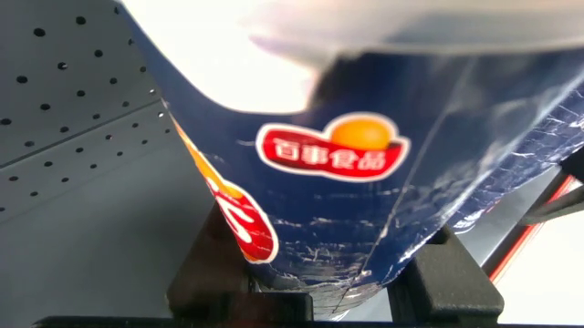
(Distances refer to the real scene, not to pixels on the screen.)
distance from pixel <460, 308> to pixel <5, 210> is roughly thirty-four centimetres
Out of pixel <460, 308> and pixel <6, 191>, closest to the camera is pixel <460, 308>.
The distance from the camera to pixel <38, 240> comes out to twenty-six centimetres.
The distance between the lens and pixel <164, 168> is thirty-one centimetres.
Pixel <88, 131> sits twenty-six centimetres from the camera.
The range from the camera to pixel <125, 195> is twenty-nine centimetres.
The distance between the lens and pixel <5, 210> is twenty-five centimetres.
